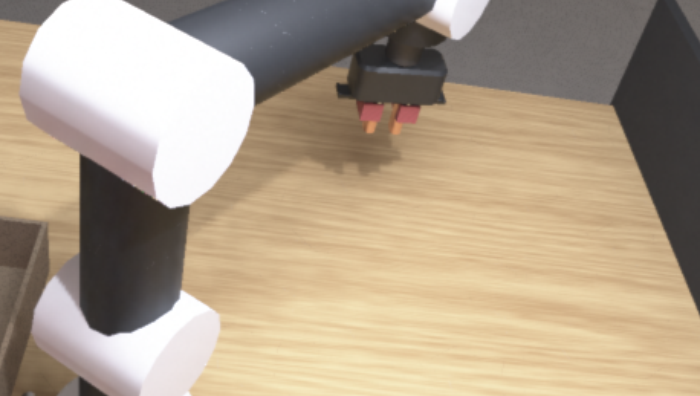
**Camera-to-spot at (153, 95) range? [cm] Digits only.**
58.9

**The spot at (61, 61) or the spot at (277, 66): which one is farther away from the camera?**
spot at (277, 66)

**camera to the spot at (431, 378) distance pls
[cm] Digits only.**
104.3

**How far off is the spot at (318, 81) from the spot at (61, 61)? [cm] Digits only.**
85.8

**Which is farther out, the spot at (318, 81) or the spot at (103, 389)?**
spot at (318, 81)

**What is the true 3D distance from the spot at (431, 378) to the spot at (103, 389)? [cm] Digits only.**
40.4

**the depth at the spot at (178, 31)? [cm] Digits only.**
64.6

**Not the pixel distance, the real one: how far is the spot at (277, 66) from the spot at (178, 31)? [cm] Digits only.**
9.5

